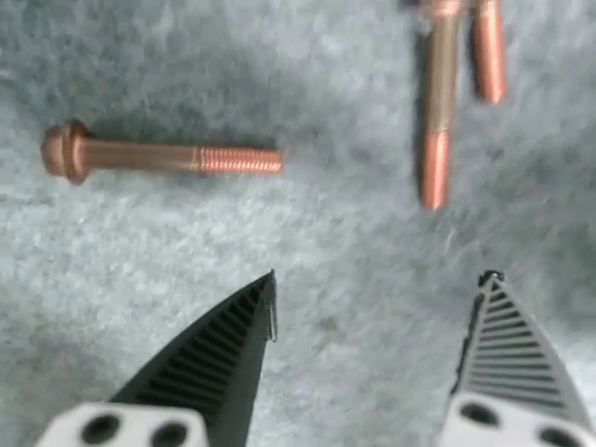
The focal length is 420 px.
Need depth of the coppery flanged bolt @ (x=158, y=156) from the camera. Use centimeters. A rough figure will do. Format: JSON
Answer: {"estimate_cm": 14}
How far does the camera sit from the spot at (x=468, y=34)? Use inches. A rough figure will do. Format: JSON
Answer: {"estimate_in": 6}
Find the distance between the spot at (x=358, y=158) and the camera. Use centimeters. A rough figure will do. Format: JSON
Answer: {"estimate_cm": 15}
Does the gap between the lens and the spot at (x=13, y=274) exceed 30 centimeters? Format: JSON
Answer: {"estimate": false}
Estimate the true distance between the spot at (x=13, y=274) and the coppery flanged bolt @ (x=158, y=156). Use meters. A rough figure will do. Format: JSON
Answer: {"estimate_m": 0.07}
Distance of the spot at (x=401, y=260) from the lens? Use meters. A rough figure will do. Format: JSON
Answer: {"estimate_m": 0.16}
